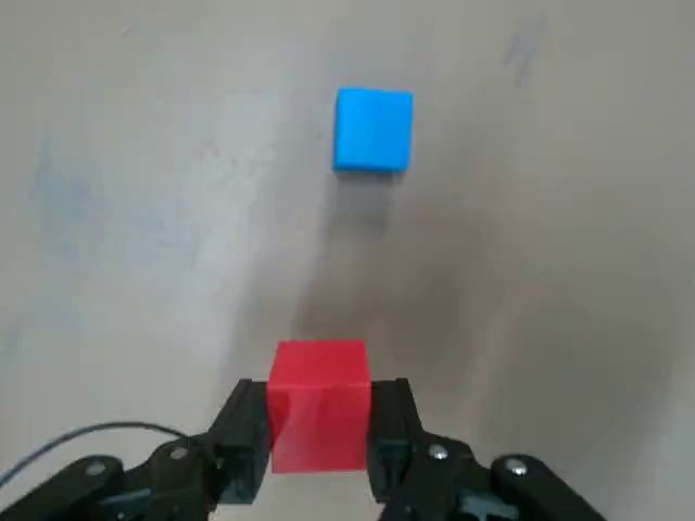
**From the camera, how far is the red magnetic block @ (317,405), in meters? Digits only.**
0.13

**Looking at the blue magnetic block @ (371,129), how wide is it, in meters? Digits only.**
0.04

